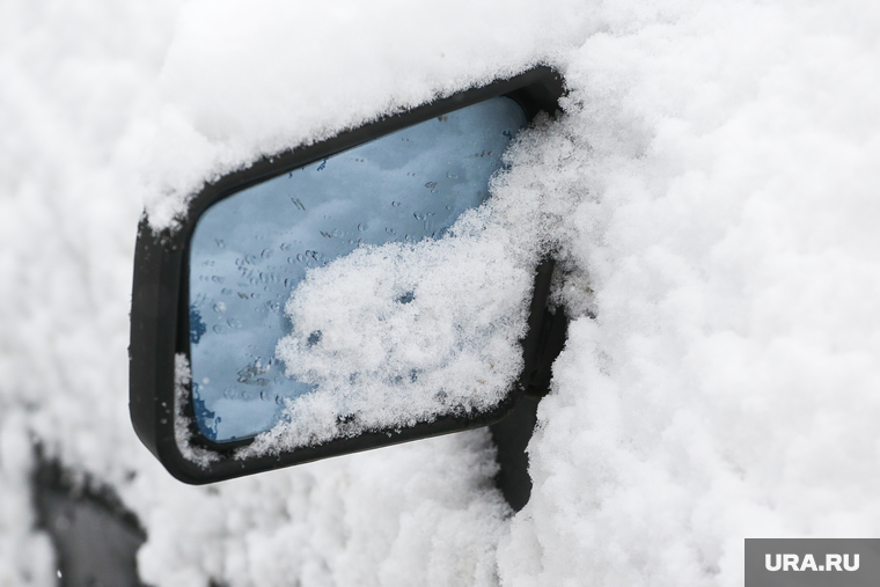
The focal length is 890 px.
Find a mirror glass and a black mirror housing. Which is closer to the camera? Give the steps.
Mirror glass: at (314, 239), depth ≈ 38.3 cm
Black mirror housing: at (175, 328), depth ≈ 34.0 cm
Comparison: 34.0 < 38.3
Answer: black mirror housing
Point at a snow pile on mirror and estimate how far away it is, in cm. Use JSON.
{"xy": [404, 332], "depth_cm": 41.5}
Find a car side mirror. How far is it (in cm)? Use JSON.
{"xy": [338, 296], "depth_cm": 39.5}
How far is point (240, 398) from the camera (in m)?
0.39
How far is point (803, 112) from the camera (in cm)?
35.5
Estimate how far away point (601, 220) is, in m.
0.41
